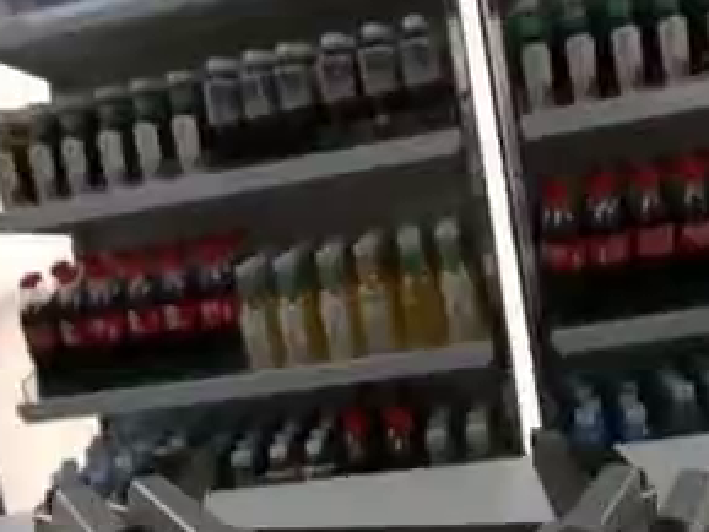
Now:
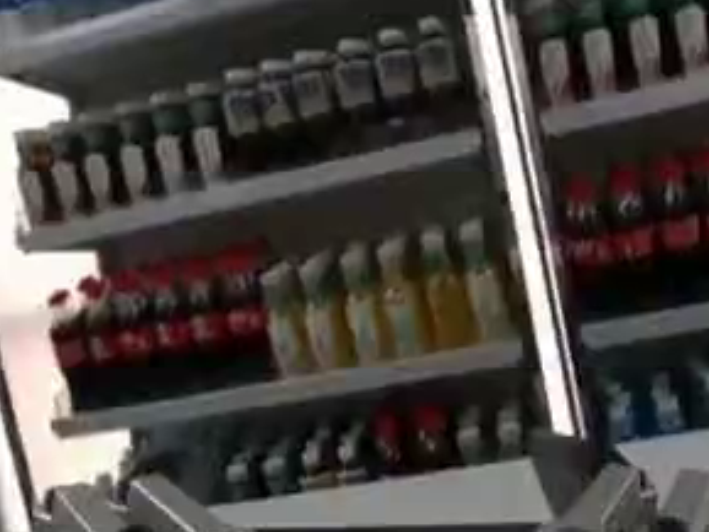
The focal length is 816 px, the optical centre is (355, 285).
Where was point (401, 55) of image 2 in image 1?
[383, 51]
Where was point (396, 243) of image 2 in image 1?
[372, 240]
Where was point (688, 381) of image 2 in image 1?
[656, 389]
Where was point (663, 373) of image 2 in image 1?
[632, 380]
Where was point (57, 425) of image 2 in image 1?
[23, 410]
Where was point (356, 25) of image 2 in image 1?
[341, 20]
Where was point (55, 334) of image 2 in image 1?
[25, 318]
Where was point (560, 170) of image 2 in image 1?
[538, 174]
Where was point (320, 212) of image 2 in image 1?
[298, 205]
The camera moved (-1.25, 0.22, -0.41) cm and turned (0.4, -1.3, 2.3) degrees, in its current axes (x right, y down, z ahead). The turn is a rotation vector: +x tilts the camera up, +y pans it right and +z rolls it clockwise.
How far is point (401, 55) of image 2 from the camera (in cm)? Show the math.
Same point in image 1: (383, 51)
Lens distortion: small
Corrected for the turn = (383, 51) rotated by (-0.4, 1.3, -2.3) degrees = (392, 56)
Shift in x = 392 - 401 = -9 px, too small to triangulate
Estimated depth: about 139.2 cm
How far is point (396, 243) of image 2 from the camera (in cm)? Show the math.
Same point in image 1: (372, 240)
Lens distortion: small
Corrected for the turn = (372, 240) rotated by (-0.4, 1.3, -2.3) degrees = (389, 245)
Shift in x = 389 - 396 = -7 px, too small to triangulate
Estimated depth: about 142.0 cm
